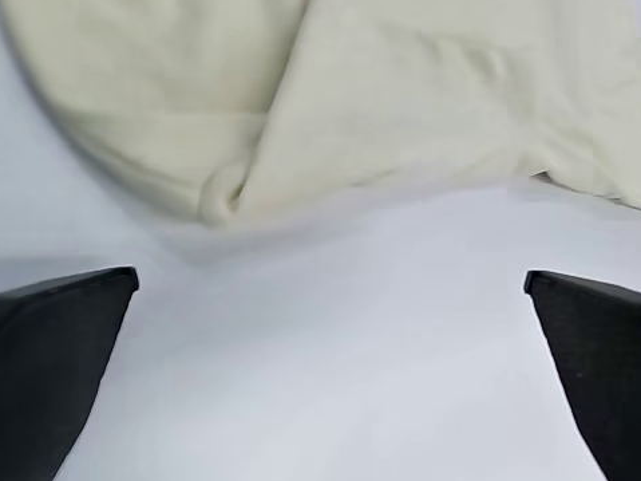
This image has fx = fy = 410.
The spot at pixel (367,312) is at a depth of 16.6 centimetres.
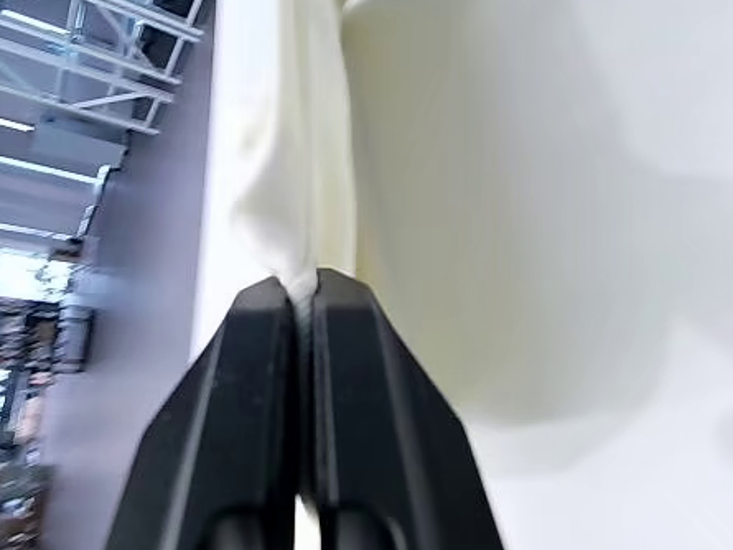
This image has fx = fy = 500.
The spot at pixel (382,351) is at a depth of 6.6 centimetres.
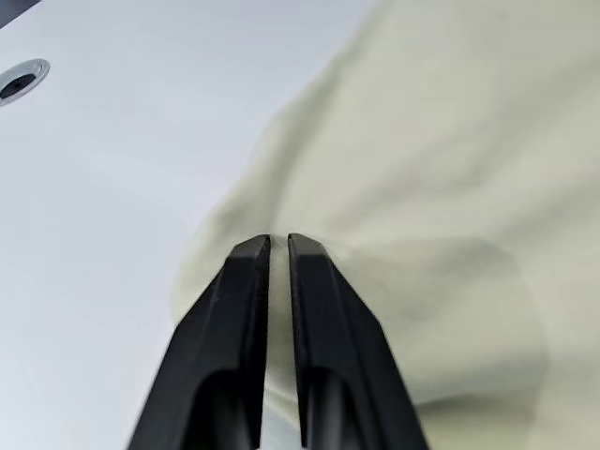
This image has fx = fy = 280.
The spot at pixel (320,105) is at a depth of 13.7 centimetres.
